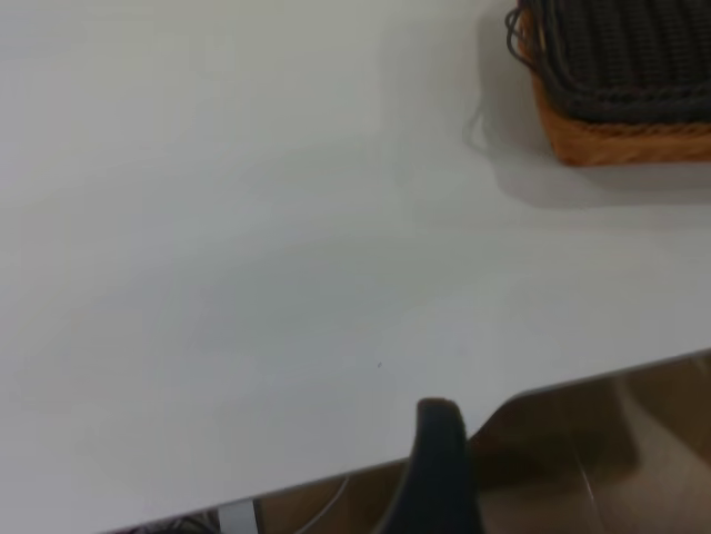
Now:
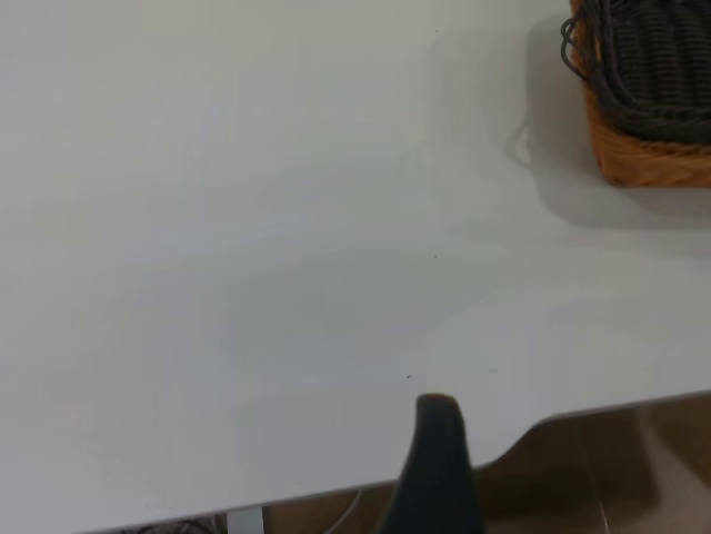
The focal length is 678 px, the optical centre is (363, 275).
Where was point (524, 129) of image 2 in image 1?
[479, 116]
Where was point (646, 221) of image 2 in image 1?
[600, 198]
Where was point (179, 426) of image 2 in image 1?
[164, 430]
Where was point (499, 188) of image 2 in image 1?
[458, 176]
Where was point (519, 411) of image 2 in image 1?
[490, 389]
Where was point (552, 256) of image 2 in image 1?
[513, 238]
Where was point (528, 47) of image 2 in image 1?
[478, 35]
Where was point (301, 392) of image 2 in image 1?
[281, 388]
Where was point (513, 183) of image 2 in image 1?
[472, 169]
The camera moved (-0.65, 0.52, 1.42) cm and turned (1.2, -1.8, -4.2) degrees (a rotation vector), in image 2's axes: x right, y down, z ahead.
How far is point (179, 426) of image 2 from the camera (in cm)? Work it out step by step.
Match in image 1: (164, 430)
Lens distortion: small
With the camera's turn undone = (164, 430) rotated by (-1.2, 1.8, 4.2) degrees = (175, 429)
Parallax in x = 175 − 179 = -4 px, too small to triangulate
Depth by eye ≈ 43.7 cm
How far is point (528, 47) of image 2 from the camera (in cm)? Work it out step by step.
Match in image 1: (478, 35)
Lens distortion: small
With the camera's turn undone = (478, 35) rotated by (-1.2, 1.8, 4.2) degrees = (516, 59)
Parallax in x = 516 − 528 = -12 px
Pixels from centre = 516 − 363 = 153 px
Depth = (focal length × move right − pixels from centre × move ahead) ÷ parallax = (678 × (-0.65) − 153 × 1.42) ÷ (-12) = (-440.7 − 217.26) ÷ (-12) = -657.96 ÷ (-12) = 54.8 cm
